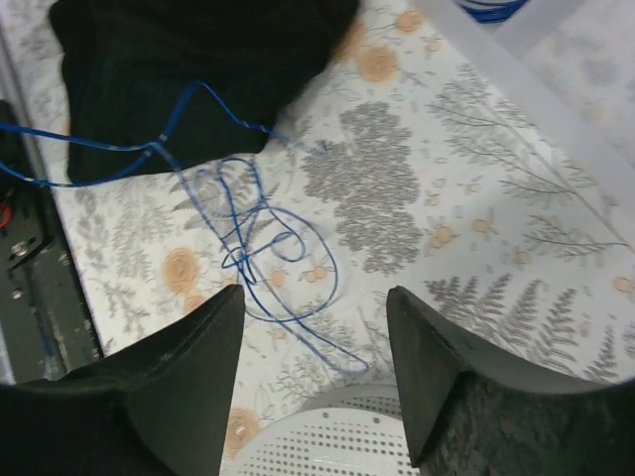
Query: On which side of the black cloth near 253,47 does the gripper appear in the picture, right or left?
Result: Right.
Query: gripper close to the translucent plastic box near 612,68: should it move right or left to back off?
Result: Left.
Query: The white perforated spool near 326,441 is the target. Which way does the translucent plastic box near 612,68 have to move in the image to reach it, right or left?
Result: Left.
Query: i'm wondering: would 37 centimeters forward take the fingertips past the black cloth near 253,47?
Result: Yep.
Query: If the robot picked up the translucent plastic box near 612,68, which way would it have to carry it in the image to reach the white perforated spool near 326,441, down or up?
Result: Down.
Query: Up or down in the image: which way must the white perforated spool near 326,441 move to reach the black cloth near 253,47?
Result: Up.
